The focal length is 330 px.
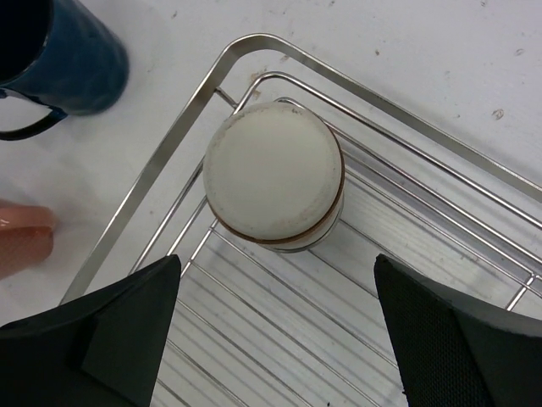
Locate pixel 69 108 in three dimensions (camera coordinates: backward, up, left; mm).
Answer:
(-268, 81, 170)

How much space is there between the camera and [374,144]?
0.825 feet

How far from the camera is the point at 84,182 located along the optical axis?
0.967 ft

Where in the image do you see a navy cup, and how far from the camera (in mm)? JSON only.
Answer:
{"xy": [68, 51], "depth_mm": 221}

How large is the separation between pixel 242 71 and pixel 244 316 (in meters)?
0.198

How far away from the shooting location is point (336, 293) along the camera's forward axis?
25.4 cm

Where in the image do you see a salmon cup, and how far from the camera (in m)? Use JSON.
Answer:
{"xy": [22, 238], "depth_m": 0.259}

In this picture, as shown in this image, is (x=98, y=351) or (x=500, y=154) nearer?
(x=98, y=351)

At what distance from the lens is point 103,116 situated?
0.292 meters

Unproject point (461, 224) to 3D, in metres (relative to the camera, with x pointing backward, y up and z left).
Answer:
(-0.239, -0.011, -0.133)

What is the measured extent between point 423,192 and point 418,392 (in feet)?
0.564

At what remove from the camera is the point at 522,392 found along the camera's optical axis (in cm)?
6.1

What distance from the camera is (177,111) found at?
28.0 cm

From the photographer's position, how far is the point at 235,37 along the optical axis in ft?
0.889

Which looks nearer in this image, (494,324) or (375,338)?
(494,324)

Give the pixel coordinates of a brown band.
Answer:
[273, 182]

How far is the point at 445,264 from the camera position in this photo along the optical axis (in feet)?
0.790

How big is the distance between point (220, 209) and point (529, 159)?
22.1cm

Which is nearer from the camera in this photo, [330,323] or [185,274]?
[330,323]

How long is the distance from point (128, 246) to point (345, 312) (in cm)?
18.9
